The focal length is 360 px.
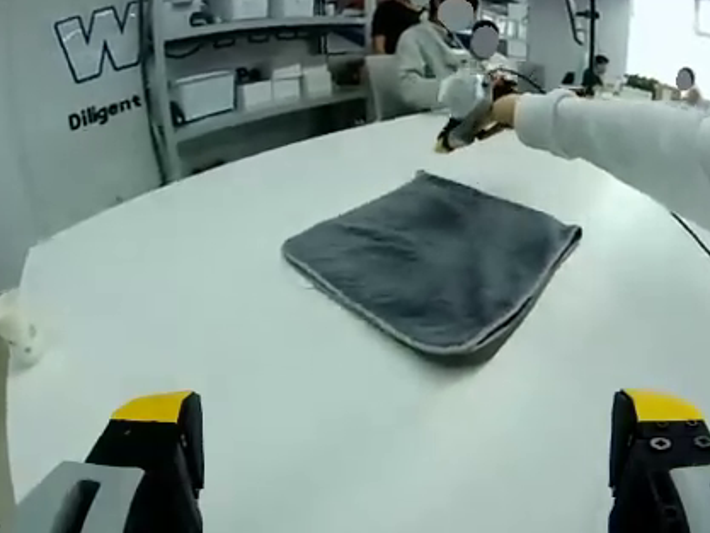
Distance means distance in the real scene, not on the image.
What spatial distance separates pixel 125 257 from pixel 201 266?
0.180 metres

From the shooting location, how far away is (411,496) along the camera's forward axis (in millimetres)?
223

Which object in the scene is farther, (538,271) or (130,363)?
(538,271)

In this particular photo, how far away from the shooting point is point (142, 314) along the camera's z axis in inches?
16.28

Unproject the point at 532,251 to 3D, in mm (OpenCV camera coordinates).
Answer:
(245, -19, 458)

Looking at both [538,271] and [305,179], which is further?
[305,179]

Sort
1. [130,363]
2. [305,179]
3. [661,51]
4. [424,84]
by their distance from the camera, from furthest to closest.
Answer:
[661,51]
[424,84]
[305,179]
[130,363]

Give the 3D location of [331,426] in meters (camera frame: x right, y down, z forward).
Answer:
(-0.023, 0.135, 0.282)

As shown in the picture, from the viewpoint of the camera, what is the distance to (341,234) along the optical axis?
1.743 feet

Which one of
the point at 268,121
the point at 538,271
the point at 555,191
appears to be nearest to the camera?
the point at 538,271

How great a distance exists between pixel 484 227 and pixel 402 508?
1.378 feet

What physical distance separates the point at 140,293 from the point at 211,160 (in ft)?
7.533

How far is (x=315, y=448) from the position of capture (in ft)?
0.870

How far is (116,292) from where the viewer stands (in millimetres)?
457

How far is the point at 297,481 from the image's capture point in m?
0.240

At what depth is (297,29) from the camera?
242.3 centimetres

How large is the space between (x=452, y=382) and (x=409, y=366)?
0.142ft

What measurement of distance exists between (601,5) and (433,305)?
6.728 meters

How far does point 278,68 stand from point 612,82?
3.684 meters

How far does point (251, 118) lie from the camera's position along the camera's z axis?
2023mm

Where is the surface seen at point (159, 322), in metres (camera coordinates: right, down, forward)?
(-0.246, 0.073, 0.400)

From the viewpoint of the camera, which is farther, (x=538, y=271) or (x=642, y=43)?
(x=642, y=43)

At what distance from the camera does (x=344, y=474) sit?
24.4 centimetres
